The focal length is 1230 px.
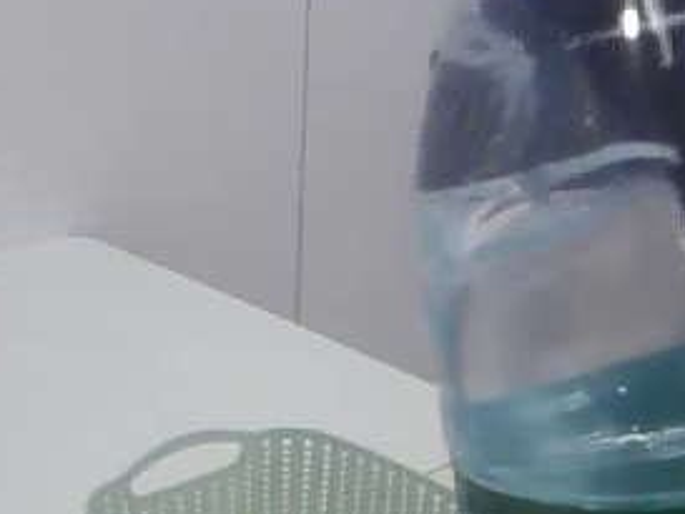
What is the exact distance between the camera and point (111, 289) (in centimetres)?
112.4

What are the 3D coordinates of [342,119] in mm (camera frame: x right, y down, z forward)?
(1, -159, 1430)

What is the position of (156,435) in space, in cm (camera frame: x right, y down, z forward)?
(-12.6, 12.2, 86.2)

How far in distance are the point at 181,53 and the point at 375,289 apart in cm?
41.0

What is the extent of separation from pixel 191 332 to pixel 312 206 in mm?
424

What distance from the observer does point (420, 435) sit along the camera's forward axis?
870mm

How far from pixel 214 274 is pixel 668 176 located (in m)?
1.24

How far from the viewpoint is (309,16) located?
1363 mm

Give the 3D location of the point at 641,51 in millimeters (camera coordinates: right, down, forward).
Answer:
(37, -25, 149)

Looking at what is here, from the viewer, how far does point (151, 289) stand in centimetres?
112.8

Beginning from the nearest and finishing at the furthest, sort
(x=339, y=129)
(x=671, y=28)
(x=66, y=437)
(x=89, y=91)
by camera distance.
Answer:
(x=671, y=28), (x=66, y=437), (x=89, y=91), (x=339, y=129)

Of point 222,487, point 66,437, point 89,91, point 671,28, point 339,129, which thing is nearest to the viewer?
point 671,28

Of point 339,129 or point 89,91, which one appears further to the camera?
point 339,129

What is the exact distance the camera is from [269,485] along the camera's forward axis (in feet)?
2.22

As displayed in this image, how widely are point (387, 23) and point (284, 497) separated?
859 millimetres

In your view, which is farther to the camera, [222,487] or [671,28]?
[222,487]

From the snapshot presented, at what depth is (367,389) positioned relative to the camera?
3.078 feet

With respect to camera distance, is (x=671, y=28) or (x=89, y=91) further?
(x=89, y=91)

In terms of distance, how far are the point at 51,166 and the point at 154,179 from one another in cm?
11.3

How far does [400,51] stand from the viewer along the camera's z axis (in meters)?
1.46

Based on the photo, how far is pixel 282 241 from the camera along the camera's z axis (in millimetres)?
1420

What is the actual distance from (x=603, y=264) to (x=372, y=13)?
1.30 m

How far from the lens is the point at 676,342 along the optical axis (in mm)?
149
